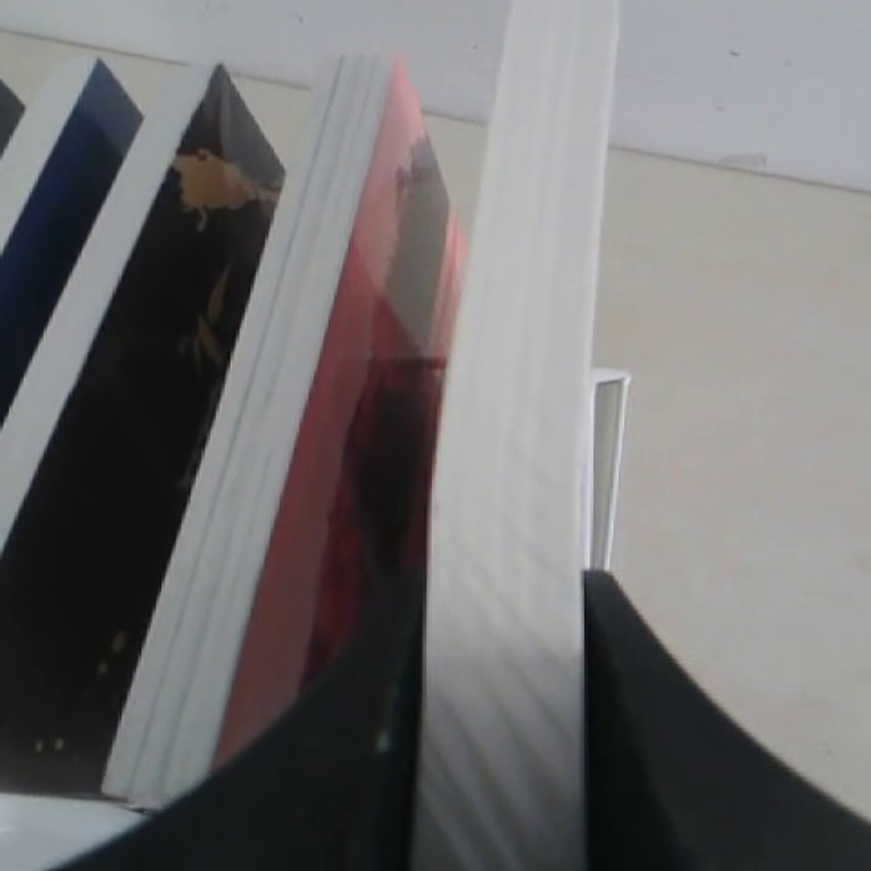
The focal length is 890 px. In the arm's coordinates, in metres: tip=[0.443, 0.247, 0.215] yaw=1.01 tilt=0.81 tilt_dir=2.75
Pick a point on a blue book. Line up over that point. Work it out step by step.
Blue book: pixel (17, 253)
Spot straight below the gripper: (498, 635)
Offset right in the picture: about -0.101 m
Offset up in the picture: about 0.080 m
Picture right, in the arm's axes = (cos(yaw), sin(yaw)) = (cos(1.01), sin(1.01)) = (0.532, 0.847)
Picture up, in the arm's axes = (-sin(yaw), cos(yaw)) = (-0.847, 0.532)
Move = offset right * picture right + offset up * picture up = -0.101 * (0.532, 0.847) + 0.080 * (-0.847, 0.532) = (-0.121, -0.043) m
New position = tip + move = (0.443, 0.247) + (-0.121, -0.043) = (0.322, 0.204) m
Distance to move = sqrt((-0.121)^2 + (-0.043)^2) = 0.128 m
Lined up already (within 0.02 m)? 0.128 >= 0.02, so no
